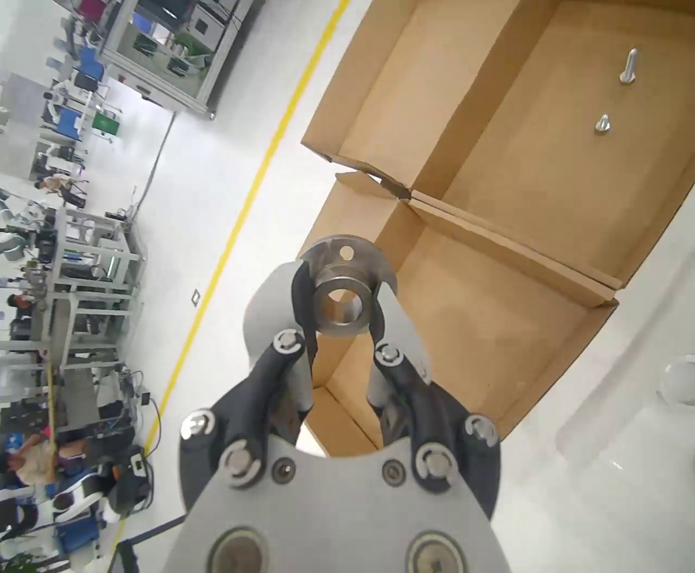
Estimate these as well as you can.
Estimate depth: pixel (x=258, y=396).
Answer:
2.9 inches
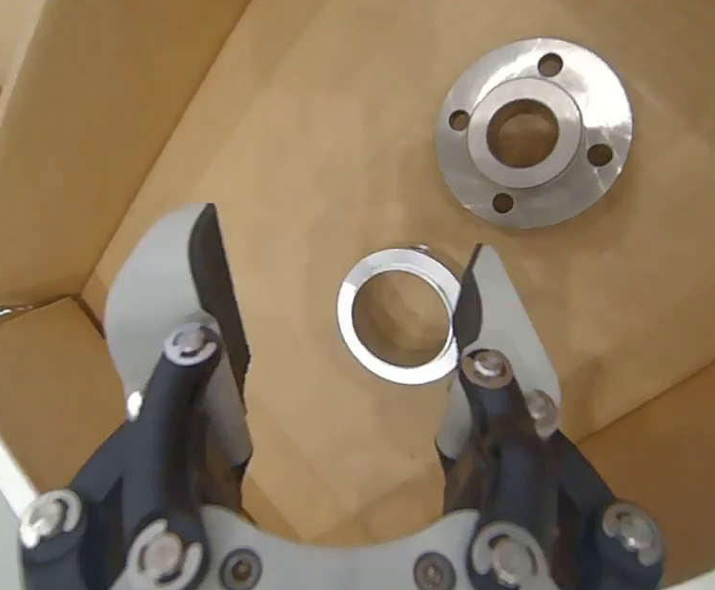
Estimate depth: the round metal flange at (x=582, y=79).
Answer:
5.0 inches
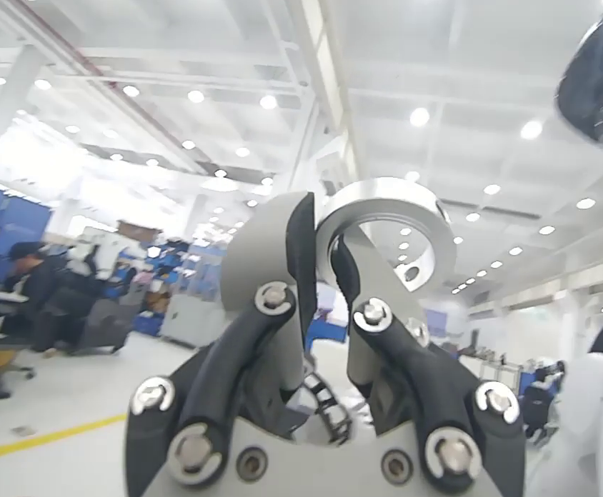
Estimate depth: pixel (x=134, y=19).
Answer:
198.3 inches
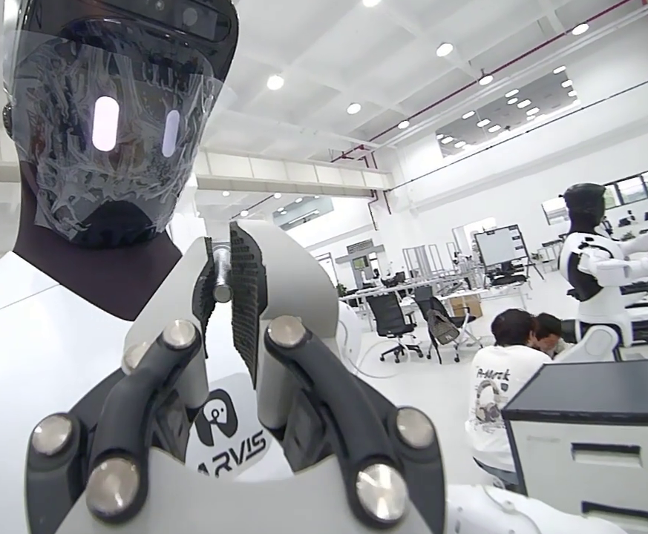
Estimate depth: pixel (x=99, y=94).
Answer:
8.0 inches
